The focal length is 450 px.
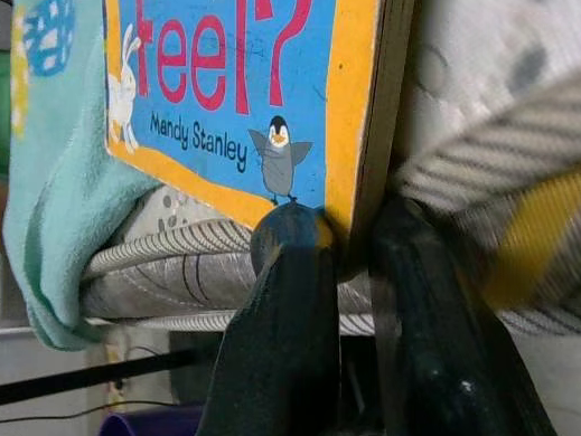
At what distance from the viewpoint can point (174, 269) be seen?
0.708 ft

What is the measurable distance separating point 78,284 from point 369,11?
290 millimetres

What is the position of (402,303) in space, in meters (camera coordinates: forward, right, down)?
(0.068, 0.017, 0.013)

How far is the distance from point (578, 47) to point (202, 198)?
0.117 metres

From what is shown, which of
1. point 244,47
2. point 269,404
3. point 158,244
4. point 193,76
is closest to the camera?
point 269,404

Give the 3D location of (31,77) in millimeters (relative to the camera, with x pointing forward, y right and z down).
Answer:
(411, -228, -124)

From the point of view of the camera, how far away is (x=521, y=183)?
0.257 feet

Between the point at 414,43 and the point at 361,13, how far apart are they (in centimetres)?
1.2

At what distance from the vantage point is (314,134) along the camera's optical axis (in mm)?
102

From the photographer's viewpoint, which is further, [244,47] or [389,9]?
[244,47]

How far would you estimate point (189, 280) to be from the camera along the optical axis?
0.209 meters

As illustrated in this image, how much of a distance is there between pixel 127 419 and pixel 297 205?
695mm

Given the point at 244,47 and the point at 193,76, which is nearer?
the point at 244,47

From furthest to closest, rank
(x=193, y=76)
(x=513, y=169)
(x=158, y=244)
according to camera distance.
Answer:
(x=158, y=244)
(x=193, y=76)
(x=513, y=169)

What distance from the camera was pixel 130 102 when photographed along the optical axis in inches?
7.72

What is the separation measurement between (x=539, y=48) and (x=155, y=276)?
20.4 centimetres

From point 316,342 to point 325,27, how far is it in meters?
0.065

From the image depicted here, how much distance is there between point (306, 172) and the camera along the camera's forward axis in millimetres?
105

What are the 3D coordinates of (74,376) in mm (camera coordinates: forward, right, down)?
(795, -363, 267)

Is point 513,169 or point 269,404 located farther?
point 513,169

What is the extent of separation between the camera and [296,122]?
0.107m

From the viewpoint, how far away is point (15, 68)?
455 millimetres

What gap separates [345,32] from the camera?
0.090 meters
